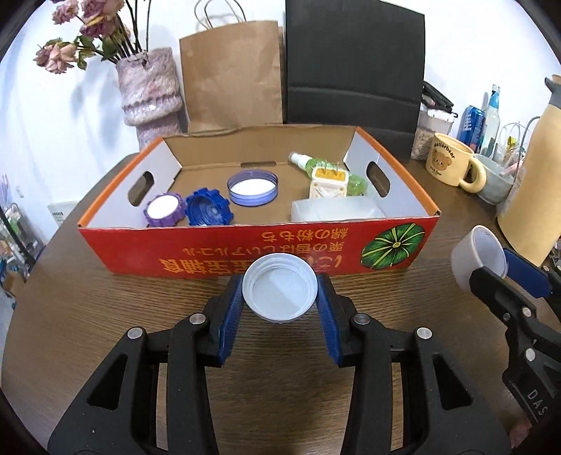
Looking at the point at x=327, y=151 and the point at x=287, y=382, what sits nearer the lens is the point at x=287, y=382.
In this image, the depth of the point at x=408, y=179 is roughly 18.7 centimetres.
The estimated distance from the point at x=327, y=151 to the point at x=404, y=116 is 17.4 centimetres.
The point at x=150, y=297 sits 16.7 centimetres from the camera.
